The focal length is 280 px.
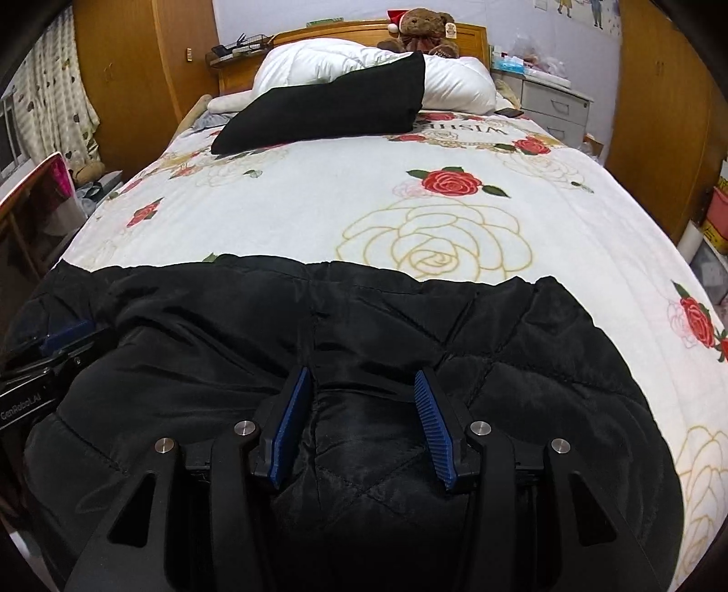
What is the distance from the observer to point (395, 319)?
136 millimetres

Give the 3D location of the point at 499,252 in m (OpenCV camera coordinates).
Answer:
(0.129, -0.050, 0.239)

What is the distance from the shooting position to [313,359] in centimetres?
12.9

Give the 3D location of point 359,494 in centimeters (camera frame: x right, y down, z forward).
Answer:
(-0.1, 6.7, 8.2)

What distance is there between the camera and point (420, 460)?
92 mm

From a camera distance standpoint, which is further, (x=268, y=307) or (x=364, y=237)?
(x=364, y=237)

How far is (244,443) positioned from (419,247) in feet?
0.742

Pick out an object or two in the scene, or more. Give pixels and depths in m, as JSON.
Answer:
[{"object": "folded black garment", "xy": [328, 105], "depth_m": 0.501}, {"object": "large black quilted jacket", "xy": [546, 364], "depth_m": 0.119}]

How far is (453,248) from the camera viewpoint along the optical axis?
249 mm

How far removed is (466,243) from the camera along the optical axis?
252 mm

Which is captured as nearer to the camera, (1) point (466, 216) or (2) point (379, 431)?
(2) point (379, 431)

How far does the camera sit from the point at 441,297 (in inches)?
5.57

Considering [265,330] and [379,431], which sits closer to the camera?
[379,431]

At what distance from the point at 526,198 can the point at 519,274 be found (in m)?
0.172

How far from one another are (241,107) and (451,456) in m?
1.366

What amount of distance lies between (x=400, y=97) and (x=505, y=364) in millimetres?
609

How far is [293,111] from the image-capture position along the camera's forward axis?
510 millimetres

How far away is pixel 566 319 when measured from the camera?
0.432 feet
